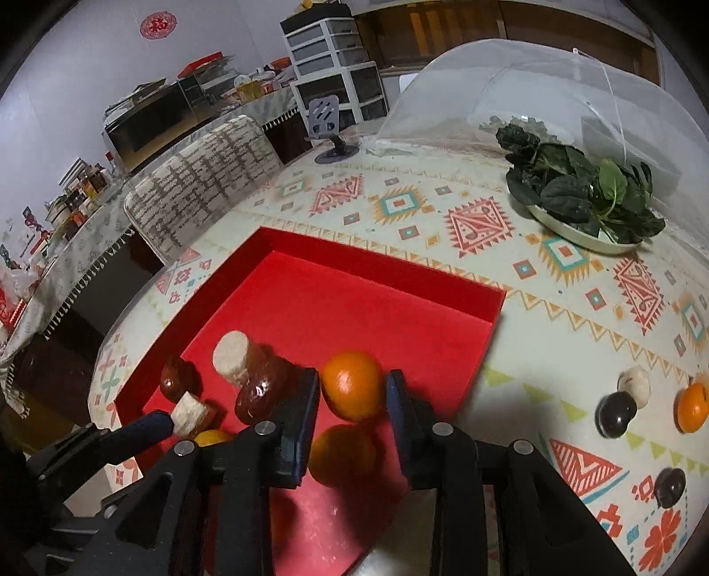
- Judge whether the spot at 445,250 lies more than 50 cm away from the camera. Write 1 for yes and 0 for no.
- 0
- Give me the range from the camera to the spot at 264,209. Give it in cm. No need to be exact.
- around 37 cm
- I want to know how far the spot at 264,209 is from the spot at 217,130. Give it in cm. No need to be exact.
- around 38 cm
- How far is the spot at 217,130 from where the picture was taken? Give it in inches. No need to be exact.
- around 20 in
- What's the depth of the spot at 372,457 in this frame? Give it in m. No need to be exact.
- around 0.13 m
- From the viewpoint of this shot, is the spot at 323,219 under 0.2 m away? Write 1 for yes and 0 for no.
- 0
